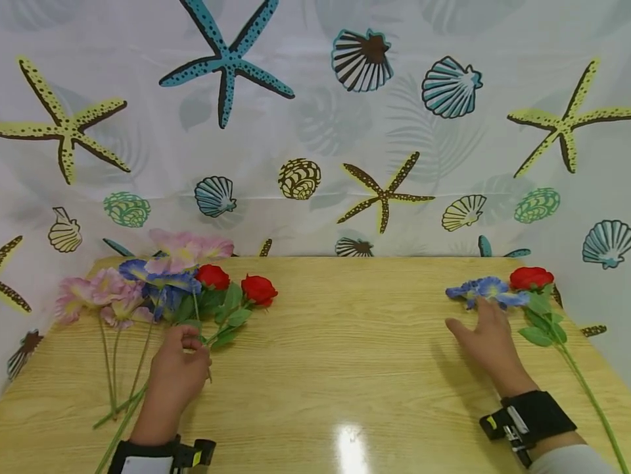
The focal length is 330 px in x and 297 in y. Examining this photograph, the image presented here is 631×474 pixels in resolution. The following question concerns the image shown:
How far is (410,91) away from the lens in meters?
0.530

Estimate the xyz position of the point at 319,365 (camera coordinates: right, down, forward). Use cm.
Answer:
(0.5, 24.2, 56.0)

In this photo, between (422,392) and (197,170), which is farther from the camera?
(197,170)

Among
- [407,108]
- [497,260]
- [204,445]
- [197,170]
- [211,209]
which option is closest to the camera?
[204,445]

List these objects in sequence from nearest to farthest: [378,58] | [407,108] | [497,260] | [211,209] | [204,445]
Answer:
[204,445], [378,58], [407,108], [211,209], [497,260]

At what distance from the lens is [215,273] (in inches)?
25.59

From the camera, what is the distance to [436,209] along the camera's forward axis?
70.2cm

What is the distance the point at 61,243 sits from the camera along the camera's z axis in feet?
1.996

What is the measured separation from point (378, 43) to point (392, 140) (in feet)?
0.554

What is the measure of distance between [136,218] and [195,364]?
1.299 ft

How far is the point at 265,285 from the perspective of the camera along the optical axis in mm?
630

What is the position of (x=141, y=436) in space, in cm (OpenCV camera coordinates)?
(-18.5, 23.4, 34.4)

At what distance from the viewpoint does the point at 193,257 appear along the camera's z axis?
0.441 metres

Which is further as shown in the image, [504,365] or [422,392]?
[422,392]

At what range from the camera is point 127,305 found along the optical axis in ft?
1.927

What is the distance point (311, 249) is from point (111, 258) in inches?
18.07

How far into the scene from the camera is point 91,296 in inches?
23.27

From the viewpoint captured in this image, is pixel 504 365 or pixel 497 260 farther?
pixel 497 260

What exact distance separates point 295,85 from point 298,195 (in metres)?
0.224

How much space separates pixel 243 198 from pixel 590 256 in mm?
653

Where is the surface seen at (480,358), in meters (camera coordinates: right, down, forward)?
(0.232, 0.189, 0.474)

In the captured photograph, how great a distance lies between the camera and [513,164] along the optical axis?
643mm

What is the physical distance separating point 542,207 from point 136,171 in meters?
0.823
